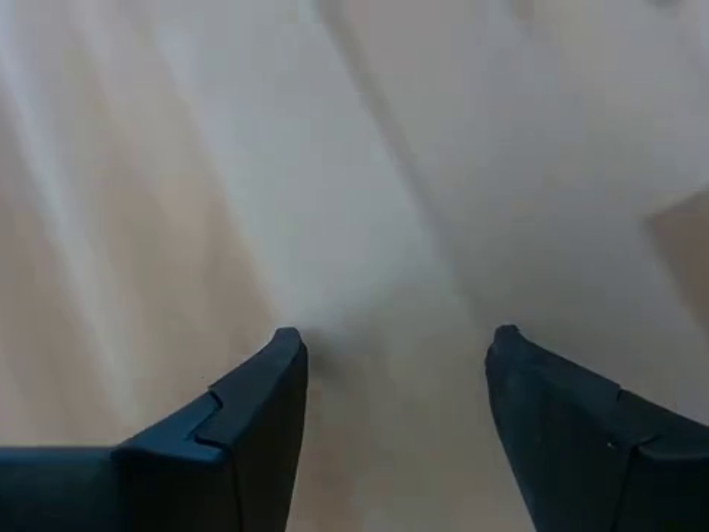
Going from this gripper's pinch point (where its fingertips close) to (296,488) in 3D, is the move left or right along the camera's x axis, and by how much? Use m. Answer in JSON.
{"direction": "left", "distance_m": 0.022}

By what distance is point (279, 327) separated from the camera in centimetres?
11.3

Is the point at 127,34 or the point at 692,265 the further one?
the point at 127,34

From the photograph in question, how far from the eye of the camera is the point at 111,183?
0.12 meters

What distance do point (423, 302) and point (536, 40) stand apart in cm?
7.0

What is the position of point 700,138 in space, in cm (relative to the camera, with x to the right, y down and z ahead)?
(8.0, -2.9, 11.0)

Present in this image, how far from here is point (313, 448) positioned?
0.354ft

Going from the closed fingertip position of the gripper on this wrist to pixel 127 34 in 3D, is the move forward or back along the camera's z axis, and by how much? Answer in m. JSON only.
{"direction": "forward", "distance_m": 0.019}

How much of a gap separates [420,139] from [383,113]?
0.01 metres

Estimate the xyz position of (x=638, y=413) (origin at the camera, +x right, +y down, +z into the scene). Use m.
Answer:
(0.040, 0.021, 0.066)

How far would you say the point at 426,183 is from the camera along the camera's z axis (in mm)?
114

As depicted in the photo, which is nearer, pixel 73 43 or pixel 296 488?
pixel 296 488

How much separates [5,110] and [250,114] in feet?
0.23

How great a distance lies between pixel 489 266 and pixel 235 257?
0.06m

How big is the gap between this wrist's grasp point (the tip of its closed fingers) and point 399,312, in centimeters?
1.0

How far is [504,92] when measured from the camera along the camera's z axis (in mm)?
116

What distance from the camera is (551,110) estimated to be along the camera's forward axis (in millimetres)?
114

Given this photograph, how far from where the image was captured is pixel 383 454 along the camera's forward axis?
0.11 metres

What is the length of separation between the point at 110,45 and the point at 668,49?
0.466 feet

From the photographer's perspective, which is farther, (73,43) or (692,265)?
(73,43)

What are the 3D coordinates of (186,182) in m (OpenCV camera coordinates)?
(-0.042, -0.021, 0.121)

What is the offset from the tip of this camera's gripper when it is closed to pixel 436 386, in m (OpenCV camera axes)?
(0.009, 0.007, -0.002)

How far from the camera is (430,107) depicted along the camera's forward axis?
0.12 meters

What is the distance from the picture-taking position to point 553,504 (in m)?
0.08

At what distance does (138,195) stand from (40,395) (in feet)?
0.18
